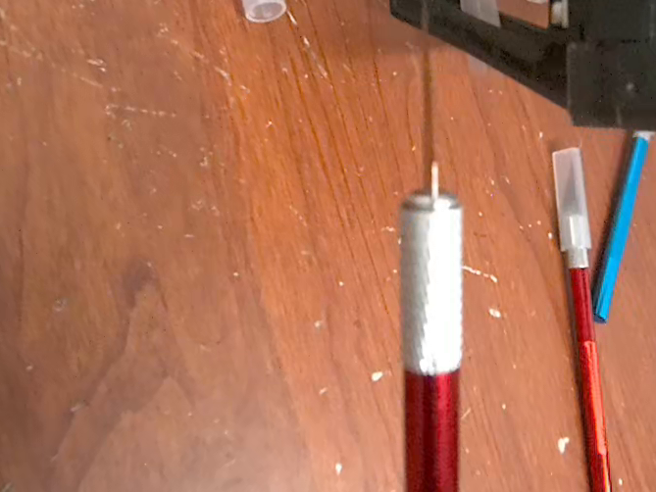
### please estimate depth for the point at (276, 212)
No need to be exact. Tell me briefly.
206 mm, roughly.

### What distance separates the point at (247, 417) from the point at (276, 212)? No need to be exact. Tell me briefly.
Around 55 mm, point to point.

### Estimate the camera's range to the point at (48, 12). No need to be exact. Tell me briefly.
I'd say 183 mm.

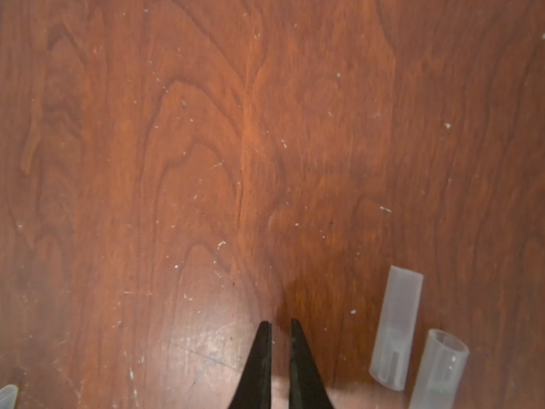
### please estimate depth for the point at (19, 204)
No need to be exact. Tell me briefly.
131 mm, roughly.

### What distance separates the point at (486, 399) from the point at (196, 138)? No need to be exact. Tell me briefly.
Around 160 mm, point to point.

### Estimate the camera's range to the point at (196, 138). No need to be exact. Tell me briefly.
I'd say 113 mm.

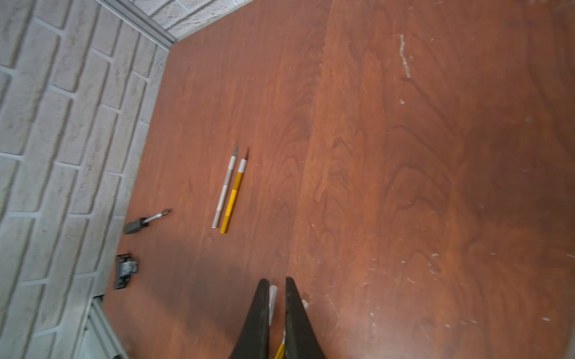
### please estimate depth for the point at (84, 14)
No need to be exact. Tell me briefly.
485 mm, roughly.

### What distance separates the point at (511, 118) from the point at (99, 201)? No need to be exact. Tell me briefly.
Around 776 mm, point to point.

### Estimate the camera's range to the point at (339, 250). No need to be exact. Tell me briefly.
I'd say 218 mm.

